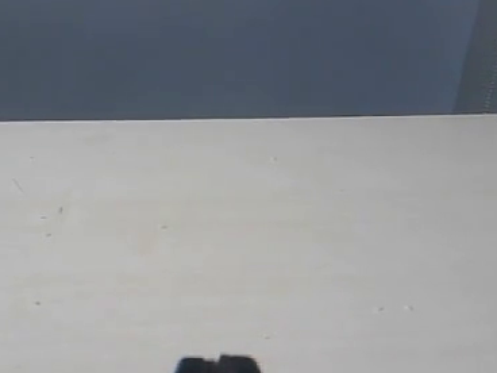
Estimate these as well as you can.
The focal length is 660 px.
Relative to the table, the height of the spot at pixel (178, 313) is 0.0 centimeters.
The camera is 27.1 centimeters above the table.
